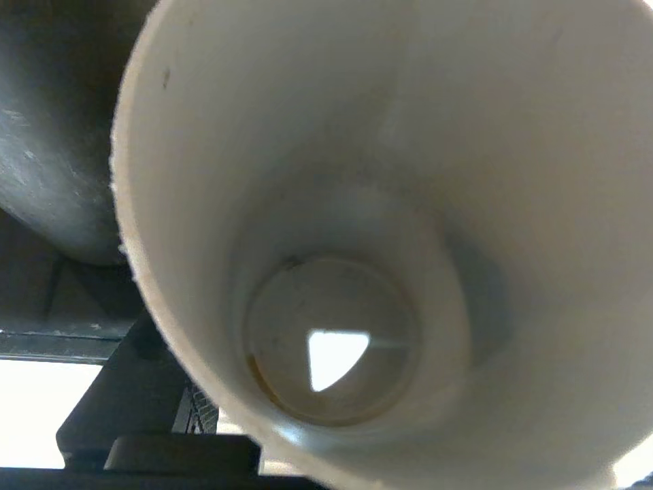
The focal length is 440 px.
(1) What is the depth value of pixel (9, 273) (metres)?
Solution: 0.156 metres
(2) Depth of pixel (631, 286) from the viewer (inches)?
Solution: 2.6 inches
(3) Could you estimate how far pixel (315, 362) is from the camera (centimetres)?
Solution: 13.8 centimetres
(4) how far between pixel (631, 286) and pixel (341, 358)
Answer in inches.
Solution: 3.5 inches
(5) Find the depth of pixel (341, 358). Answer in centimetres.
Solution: 13.9 centimetres
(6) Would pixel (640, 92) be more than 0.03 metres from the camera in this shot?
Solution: Yes
